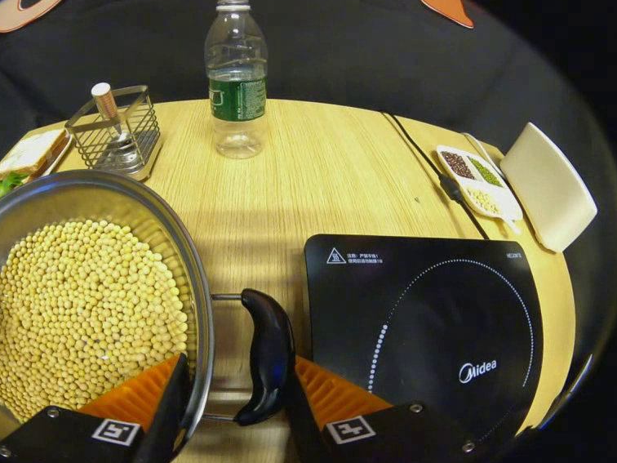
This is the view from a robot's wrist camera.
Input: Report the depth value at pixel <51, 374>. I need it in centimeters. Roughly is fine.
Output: 9 centimeters
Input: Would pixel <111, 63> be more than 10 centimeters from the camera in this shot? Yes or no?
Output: Yes
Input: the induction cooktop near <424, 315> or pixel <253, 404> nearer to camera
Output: Pixel <253, 404>
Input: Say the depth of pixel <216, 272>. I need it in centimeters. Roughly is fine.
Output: 19 centimeters
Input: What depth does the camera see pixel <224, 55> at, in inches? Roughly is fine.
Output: 7 inches
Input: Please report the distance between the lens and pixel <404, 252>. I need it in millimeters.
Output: 193 millimeters
